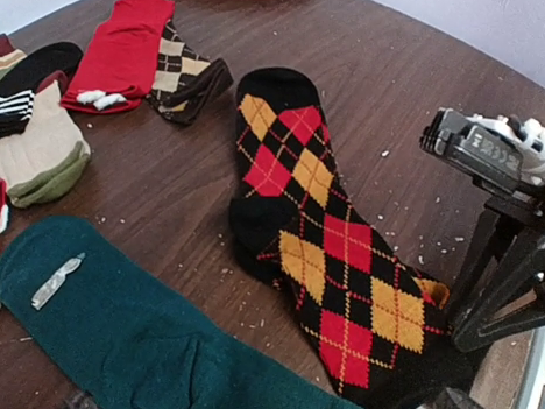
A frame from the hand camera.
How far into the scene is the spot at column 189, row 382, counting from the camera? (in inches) Maybe 7.5 in.
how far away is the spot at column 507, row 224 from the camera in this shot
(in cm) Close to 21.2 cm.
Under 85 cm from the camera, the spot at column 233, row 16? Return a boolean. true
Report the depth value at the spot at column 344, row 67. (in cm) The depth is 43.6 cm.
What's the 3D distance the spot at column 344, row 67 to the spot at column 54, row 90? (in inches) Estimated: 12.4 in.
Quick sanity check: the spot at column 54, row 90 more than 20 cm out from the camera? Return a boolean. true
